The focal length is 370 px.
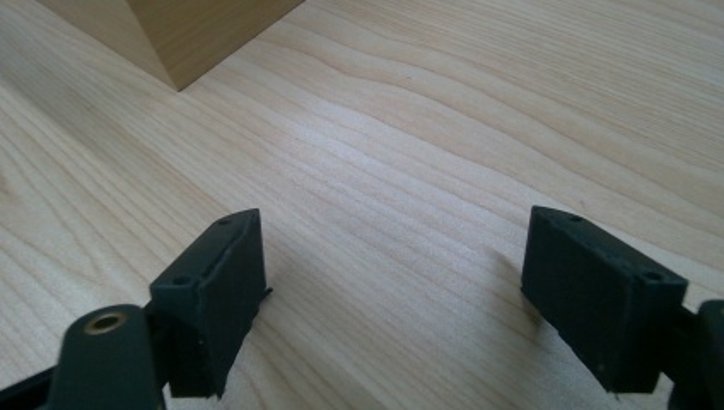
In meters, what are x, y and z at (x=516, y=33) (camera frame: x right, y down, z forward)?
(0.066, -0.073, 0.157)

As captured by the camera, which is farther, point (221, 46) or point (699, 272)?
point (221, 46)

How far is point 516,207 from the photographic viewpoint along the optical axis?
115 mm

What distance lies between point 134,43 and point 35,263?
80 millimetres

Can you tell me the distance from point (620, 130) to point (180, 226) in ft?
0.498

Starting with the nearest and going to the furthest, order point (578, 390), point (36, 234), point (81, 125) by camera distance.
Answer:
point (578, 390) < point (36, 234) < point (81, 125)

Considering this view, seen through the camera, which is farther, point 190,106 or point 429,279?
point 190,106

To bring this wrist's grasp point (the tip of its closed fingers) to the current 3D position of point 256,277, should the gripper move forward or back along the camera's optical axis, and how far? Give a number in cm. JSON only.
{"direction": "back", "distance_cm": 2.9}

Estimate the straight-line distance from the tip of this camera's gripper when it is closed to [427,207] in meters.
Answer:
0.013

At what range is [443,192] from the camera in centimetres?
11.8

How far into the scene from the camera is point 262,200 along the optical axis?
117 millimetres

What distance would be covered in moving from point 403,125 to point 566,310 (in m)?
0.080

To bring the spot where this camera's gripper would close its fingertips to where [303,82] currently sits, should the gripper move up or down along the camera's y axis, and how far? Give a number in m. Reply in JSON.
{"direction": "up", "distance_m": 0.053}

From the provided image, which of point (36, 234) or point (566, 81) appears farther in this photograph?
point (566, 81)

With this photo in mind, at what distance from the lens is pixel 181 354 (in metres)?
0.060

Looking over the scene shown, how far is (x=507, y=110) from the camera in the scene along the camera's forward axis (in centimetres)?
13.5

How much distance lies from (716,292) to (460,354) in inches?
2.92

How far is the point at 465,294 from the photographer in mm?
102

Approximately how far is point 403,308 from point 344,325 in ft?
0.055

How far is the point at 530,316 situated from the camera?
99mm

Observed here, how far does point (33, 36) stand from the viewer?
15.7 centimetres

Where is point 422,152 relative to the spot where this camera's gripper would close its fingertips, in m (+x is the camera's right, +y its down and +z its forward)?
(0.012, -0.024, 0.014)

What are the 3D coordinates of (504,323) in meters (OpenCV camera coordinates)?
(0.038, 0.032, 0.098)

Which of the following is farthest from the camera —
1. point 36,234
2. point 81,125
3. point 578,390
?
point 81,125

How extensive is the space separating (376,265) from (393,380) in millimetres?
30

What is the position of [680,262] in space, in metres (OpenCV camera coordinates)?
(0.092, 0.017, 0.106)

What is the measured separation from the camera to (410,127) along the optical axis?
132 mm
